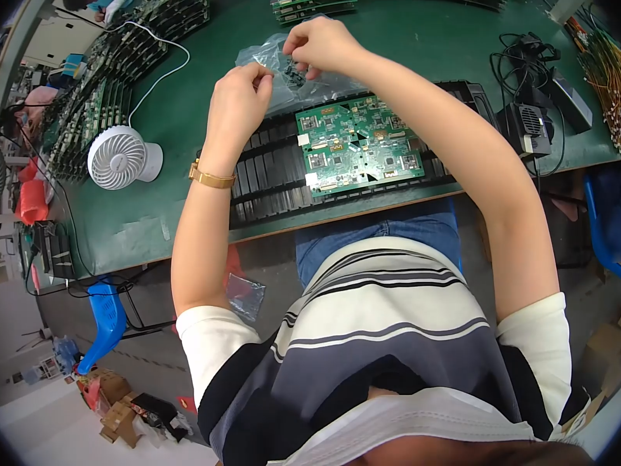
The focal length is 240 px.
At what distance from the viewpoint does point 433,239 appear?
0.41 m

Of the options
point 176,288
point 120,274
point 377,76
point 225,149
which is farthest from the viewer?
point 120,274

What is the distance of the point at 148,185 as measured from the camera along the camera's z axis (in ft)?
1.30

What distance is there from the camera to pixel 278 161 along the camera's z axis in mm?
335

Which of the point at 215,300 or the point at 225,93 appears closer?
the point at 225,93

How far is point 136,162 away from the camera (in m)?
0.33

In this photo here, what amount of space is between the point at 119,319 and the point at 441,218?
139.1cm

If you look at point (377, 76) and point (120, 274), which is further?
point (120, 274)

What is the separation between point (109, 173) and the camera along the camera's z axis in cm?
28.6

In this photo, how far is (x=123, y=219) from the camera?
423 mm

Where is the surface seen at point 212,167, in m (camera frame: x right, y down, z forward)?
(-0.099, -0.066, 0.220)

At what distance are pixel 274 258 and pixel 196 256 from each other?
0.92m

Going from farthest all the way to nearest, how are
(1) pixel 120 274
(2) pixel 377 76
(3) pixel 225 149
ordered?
(1) pixel 120 274
(3) pixel 225 149
(2) pixel 377 76

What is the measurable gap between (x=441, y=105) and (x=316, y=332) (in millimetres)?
268

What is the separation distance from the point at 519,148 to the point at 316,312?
0.36m

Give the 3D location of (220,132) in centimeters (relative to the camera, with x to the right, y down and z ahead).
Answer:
(-9.0, -10.0, 21.1)

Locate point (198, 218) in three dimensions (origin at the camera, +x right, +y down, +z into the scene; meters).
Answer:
(-0.121, -0.015, 0.238)

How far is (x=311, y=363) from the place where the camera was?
0.22m

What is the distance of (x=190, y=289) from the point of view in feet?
0.85

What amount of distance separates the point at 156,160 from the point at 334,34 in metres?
0.37

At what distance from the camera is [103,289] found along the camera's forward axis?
920mm

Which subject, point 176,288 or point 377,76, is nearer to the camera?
point 377,76

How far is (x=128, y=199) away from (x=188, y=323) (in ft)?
1.18
